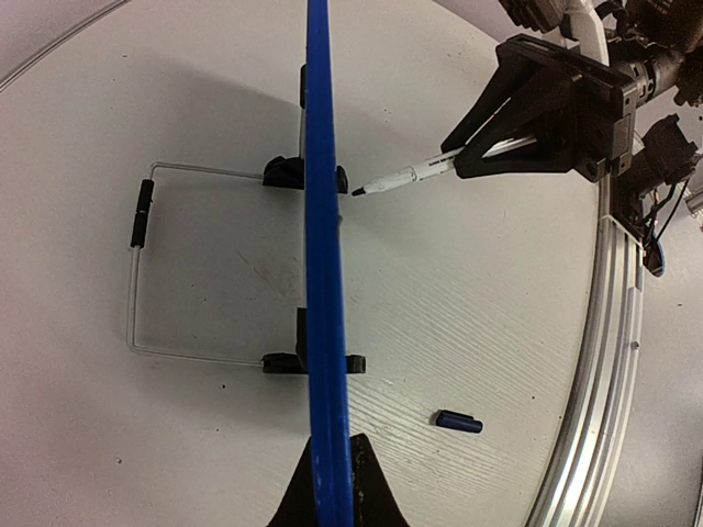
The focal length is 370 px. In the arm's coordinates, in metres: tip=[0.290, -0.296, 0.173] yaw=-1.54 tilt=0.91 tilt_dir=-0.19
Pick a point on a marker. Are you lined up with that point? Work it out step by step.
Marker: pixel (437, 165)
Where the gripper would land if it went straight down: (277, 428)
Gap right in the image ≈ 0.063 m
Gap up in the image ≈ 0.135 m
Image right, in the arm's axes = (cos(yaw), sin(yaw)) = (cos(-1.54), sin(-1.54)) = (0.031, -1.000)
Image up, in the arm's axes = (-sin(yaw), cos(yaw)) = (1.000, 0.031)
Move = gap right × image right + gap up × image up = 0.063 × (0.031, -1.000) + 0.135 × (1.000, 0.031) = (0.137, -0.059) m
New position = tip + move = (0.290, -0.296) + (0.137, -0.059) = (0.427, -0.355) m
Length of the move = √(0.137² + (-0.059)²) = 0.149 m
Lined up (within 0.02 m)? 0.149 ≥ 0.02, so no
